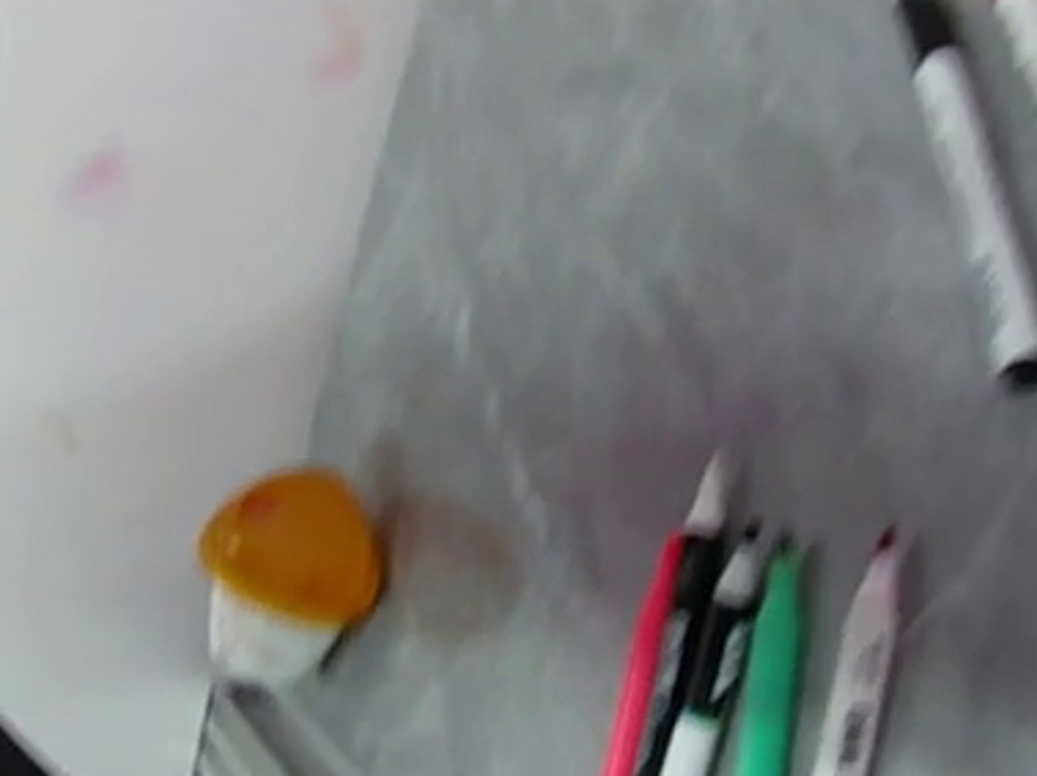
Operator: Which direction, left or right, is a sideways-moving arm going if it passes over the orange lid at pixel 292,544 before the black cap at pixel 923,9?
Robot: Right
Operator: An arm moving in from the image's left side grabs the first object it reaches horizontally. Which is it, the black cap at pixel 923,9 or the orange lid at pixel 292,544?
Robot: The orange lid
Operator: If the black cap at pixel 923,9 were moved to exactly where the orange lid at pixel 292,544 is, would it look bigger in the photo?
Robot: No
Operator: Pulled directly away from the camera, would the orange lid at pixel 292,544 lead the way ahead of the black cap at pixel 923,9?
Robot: Yes
